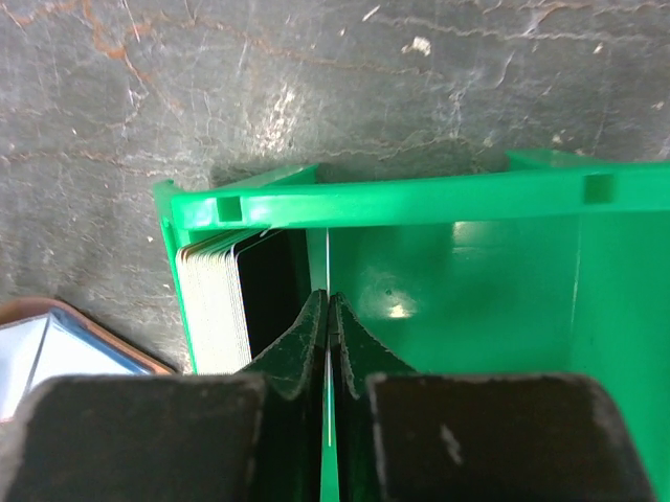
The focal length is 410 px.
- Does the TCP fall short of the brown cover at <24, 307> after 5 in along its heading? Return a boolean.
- false
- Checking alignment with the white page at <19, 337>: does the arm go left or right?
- left
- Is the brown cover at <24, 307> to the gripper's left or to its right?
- left
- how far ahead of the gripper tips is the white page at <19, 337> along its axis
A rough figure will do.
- 0.04 m
